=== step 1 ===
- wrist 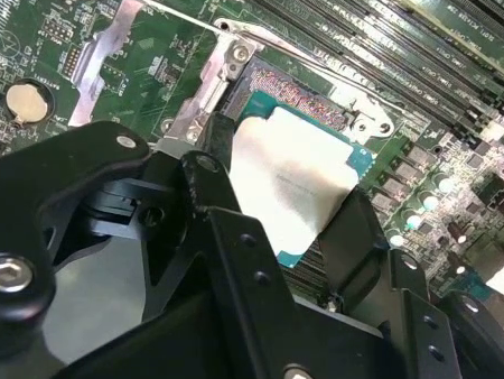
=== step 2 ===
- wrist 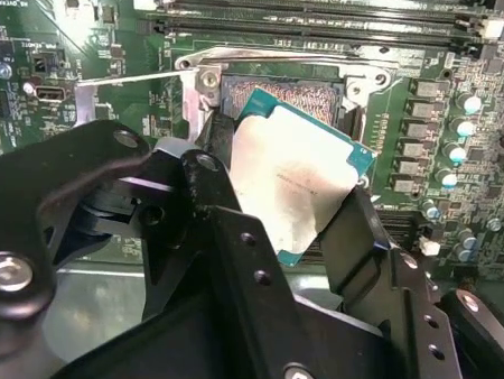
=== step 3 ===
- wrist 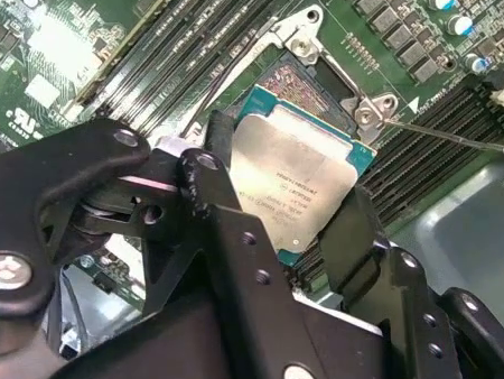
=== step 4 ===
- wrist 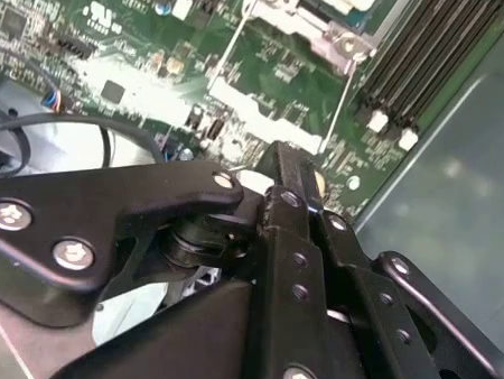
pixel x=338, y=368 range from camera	3 in
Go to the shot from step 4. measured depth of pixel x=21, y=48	9 in
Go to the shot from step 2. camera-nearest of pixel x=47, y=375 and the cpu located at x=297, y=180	pixel x=47, y=375
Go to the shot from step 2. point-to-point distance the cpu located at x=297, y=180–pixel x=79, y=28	5 in
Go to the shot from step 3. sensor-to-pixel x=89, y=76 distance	8 in
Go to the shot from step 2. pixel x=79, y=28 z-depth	8 in
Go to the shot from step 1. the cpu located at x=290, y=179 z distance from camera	6 in
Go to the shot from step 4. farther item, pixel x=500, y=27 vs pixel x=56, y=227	pixel x=500, y=27
